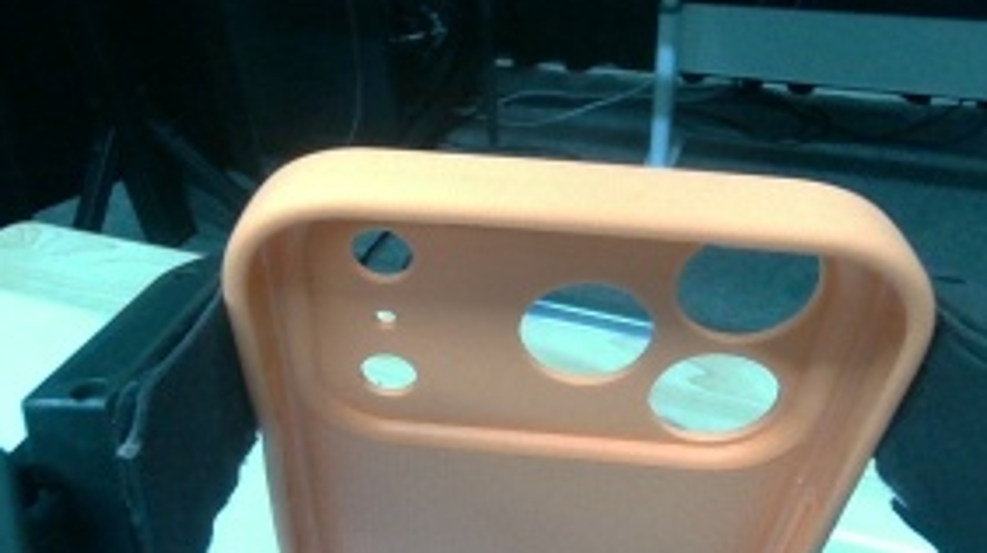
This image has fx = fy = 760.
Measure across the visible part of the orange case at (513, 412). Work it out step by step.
True size ~ 7.0 cm
Opposite edges: (260, 412), (890, 412)
Size in the image = 890 - 260 = 630 px
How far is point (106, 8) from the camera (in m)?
1.368
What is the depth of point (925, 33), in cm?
142.6
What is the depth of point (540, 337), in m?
0.474
